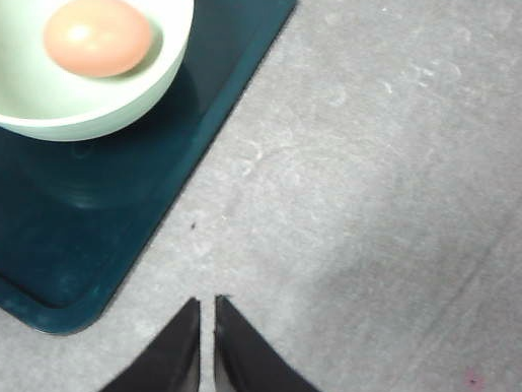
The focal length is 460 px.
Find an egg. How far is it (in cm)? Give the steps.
Pixel: (97, 37)
Edges: (43, 37), (153, 37)
Apparent span = 153 - 43 = 110 px
Physical span ~ 6.1 cm
Distance = focal length * physical span / apparent span = 460 * 6.1 / 110 = 25.5 cm
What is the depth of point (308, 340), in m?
0.233
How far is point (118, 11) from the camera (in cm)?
24.9
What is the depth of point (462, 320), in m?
0.234
